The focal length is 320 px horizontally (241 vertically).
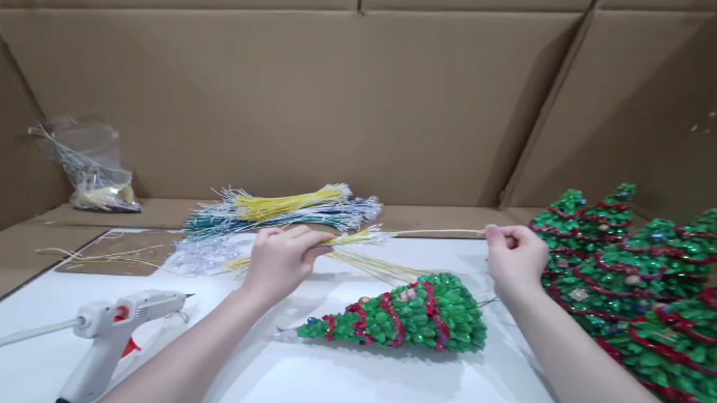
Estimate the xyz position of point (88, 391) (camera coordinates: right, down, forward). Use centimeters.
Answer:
(-22.2, 20.8, 21.8)

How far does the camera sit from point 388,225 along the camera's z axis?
633 mm

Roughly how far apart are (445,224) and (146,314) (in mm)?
534

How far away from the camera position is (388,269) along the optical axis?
1.558 feet

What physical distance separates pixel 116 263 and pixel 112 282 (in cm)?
4.3

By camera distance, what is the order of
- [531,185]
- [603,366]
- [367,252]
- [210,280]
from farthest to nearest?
[531,185], [367,252], [210,280], [603,366]

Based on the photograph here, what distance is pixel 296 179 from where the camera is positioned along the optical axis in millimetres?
686

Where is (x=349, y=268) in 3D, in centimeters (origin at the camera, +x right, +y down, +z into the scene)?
(-1.4, 13.2, 47.1)

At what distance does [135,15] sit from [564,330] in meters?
0.801

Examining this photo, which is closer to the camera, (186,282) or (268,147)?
(186,282)

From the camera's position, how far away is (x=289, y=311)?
0.364 meters

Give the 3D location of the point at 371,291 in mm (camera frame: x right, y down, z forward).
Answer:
(17, 158, 421)

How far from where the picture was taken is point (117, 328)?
24.0 cm

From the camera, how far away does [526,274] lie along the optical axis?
34.6 centimetres

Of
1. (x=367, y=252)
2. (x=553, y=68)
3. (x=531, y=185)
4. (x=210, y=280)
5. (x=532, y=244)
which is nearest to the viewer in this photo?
(x=532, y=244)

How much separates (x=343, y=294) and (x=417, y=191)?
1.296 ft

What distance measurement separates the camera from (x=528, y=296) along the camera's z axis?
32.4 cm

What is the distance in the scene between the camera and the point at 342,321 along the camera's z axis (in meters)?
0.306

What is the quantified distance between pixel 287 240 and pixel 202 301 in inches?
6.72

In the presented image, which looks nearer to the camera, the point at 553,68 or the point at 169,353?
the point at 169,353

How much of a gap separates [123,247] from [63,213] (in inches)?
10.16

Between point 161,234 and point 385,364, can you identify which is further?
point 161,234

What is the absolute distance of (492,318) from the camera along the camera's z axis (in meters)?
0.393
